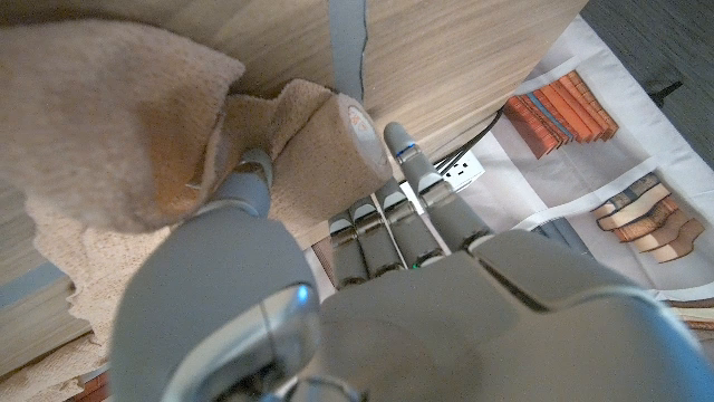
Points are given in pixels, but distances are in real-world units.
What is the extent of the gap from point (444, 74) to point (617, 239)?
403 millimetres

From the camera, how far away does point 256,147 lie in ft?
0.378

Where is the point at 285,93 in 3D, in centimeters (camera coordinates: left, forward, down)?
(2.9, 10.9, -4.6)

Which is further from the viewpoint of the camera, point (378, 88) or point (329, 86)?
point (378, 88)

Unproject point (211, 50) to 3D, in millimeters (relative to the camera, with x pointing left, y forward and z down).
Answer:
(49, 86, -50)

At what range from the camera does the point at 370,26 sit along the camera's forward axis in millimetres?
117

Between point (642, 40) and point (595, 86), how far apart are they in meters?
1.015

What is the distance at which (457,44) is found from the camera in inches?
6.38

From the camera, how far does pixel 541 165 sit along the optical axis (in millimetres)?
402

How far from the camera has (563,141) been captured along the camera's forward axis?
39.8cm

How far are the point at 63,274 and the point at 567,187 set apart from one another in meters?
0.562

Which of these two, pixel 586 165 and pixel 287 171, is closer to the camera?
pixel 287 171

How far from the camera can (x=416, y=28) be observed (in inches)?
5.24

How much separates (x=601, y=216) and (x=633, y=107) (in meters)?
0.200

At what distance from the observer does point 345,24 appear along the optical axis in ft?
0.358

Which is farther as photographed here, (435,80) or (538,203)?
(538,203)

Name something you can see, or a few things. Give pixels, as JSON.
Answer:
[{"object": "roll", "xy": [324, 133]}]

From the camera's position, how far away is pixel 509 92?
28.2cm
